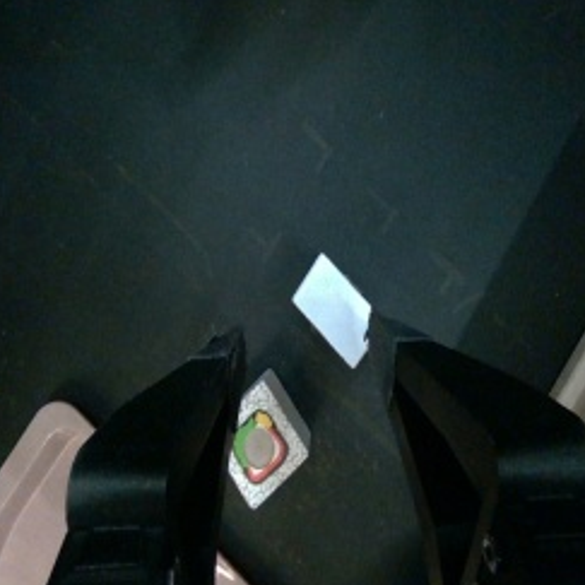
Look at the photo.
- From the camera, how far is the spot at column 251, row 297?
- approximately 8.5 inches
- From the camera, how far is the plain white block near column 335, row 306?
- approximately 6.8 inches
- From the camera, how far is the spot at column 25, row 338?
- approximately 9.2 inches
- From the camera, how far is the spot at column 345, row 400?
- approximately 8.4 inches
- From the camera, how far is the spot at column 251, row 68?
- approximately 8.4 inches
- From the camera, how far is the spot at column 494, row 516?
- approximately 2.9 inches
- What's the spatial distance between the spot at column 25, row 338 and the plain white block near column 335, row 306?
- approximately 7.8 inches
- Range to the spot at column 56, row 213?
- approximately 9.0 inches
